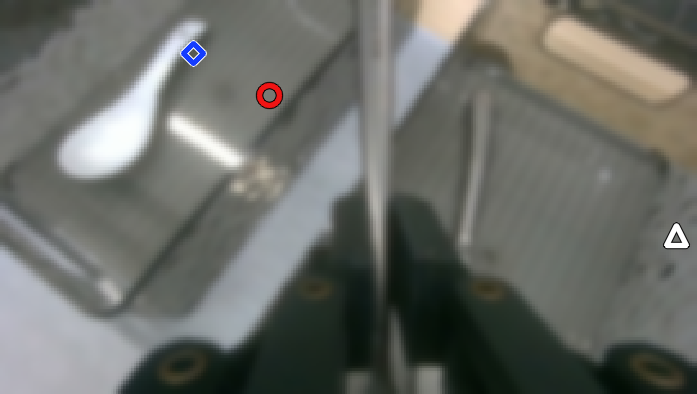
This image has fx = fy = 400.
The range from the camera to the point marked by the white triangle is 214 millimeters.
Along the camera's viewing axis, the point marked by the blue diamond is 272 millimeters out.
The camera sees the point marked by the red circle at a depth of 263 millimeters.
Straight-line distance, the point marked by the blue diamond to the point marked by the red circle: 64 millimeters.
